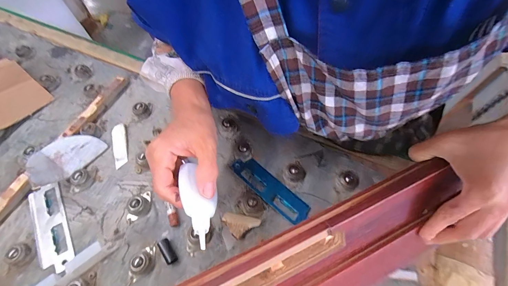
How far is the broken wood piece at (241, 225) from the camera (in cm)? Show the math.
Endpoints: (221, 220), (261, 220)
Physical span ≈ 5.4 cm
Span in pixels = 261 − 221 = 40 px
Focal length ≈ 260 px
Distance from the camera = focal length × physical span ÷ span in pixels = 260 × 5.4 ÷ 40 = 35.1 cm
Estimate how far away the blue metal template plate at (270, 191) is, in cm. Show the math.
Endpoints: (234, 160), (305, 219)
Physical span ≈ 13.7 cm
Span in pixels = √((305 − 234)² + (219 − 160)²) = 92 px
Distance from the camera = focal length × physical span ÷ span in pixels = 260 × 13.7 ÷ 92 = 38.7 cm
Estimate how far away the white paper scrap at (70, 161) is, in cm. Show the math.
Endpoints: (29, 181), (98, 138)
Physical span ≈ 12.2 cm
Span in pixels = √((98 − 29)² + (181 − 138)²) = 81 px
Distance from the camera = focal length × physical span ÷ span in pixels = 260 × 12.2 ÷ 81 = 39.2 cm
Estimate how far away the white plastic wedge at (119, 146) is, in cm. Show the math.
Endpoints: (118, 124), (121, 166)
Physical span ≈ 7.0 cm
Span in pixels = √((121 − 118)² + (166 − 124)²) = 42 px
Distance from the camera = focal length × physical span ÷ span in pixels = 260 × 7.0 ÷ 42 = 43.3 cm
